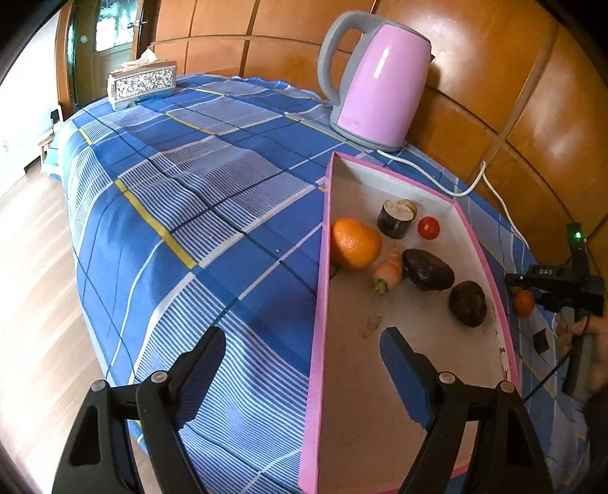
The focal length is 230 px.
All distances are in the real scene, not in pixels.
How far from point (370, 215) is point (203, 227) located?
0.16 meters

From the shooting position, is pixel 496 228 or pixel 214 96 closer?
pixel 496 228

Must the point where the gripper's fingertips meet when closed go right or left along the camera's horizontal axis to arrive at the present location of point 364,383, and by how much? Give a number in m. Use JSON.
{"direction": "right", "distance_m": 0.038}

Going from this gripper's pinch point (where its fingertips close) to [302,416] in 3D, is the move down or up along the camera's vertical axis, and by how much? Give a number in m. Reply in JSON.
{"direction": "down", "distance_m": 0.054}

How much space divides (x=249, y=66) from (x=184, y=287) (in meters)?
0.76

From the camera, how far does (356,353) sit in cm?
13.7

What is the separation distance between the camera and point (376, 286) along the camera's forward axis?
159 millimetres

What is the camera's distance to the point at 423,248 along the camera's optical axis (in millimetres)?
217

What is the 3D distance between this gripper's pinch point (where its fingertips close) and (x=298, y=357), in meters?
0.02

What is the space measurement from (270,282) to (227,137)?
0.770 ft

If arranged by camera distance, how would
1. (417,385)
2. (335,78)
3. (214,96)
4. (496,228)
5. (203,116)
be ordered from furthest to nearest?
(335,78), (214,96), (496,228), (203,116), (417,385)

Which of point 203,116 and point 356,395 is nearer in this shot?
point 356,395

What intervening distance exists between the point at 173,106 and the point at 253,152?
0.28 m

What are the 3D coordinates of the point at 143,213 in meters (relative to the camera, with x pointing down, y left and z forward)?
(-0.042, 0.135, 0.162)

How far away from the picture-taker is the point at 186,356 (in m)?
0.08

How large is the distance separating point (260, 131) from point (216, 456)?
37.7 centimetres

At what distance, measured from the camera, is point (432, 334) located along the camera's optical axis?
0.16 m

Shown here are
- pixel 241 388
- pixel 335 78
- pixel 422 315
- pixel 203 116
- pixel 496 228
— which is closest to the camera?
pixel 241 388

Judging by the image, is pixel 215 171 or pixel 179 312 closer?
pixel 179 312

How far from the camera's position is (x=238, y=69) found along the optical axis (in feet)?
1.79

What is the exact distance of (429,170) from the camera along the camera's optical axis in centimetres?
37.0

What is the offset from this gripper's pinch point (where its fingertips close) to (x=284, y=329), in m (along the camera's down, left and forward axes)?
(0.005, 0.011, 0.008)

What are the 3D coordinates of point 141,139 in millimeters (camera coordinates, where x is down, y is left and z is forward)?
(-175, 227, 236)

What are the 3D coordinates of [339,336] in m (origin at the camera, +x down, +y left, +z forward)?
(0.046, -0.024, 0.142)

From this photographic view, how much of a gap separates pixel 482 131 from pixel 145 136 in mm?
631

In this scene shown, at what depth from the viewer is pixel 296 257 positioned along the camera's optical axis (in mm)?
172

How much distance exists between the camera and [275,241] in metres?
0.18
